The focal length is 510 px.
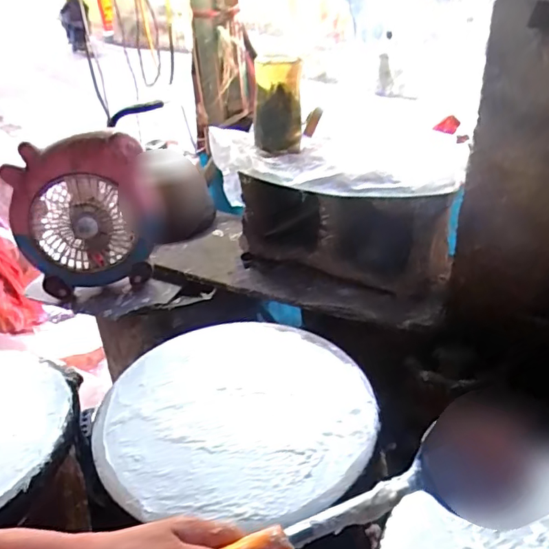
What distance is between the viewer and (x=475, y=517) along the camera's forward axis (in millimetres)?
458

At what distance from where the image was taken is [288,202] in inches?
36.29

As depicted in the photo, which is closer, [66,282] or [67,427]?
[67,427]

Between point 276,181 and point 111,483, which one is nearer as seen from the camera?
point 111,483

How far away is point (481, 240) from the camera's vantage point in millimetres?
896

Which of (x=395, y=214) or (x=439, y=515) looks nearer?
(x=439, y=515)

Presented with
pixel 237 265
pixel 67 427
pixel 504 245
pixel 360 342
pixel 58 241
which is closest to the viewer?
pixel 67 427

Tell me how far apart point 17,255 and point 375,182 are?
7.112ft

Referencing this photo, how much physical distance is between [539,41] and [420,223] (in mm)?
309

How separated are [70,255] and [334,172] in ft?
1.727

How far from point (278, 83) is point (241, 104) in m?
0.385

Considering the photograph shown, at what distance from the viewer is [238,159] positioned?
0.909 meters

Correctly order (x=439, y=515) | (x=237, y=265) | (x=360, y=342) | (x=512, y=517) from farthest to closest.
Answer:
(x=360, y=342)
(x=237, y=265)
(x=439, y=515)
(x=512, y=517)

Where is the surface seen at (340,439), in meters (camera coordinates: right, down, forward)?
(0.083, 0.209, 0.636)

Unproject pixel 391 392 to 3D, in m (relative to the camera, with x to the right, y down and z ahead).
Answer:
(0.258, 0.259, 1.108)

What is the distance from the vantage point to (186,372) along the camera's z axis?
0.754 m

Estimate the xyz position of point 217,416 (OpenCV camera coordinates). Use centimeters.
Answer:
(-7.6, 18.8, 66.9)

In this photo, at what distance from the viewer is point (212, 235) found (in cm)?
116.4

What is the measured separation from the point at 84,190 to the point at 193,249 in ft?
0.830

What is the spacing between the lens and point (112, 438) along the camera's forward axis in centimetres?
66.2

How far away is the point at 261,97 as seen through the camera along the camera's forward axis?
96.8cm

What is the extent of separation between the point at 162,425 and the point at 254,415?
12.2 cm

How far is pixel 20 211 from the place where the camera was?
83.9cm
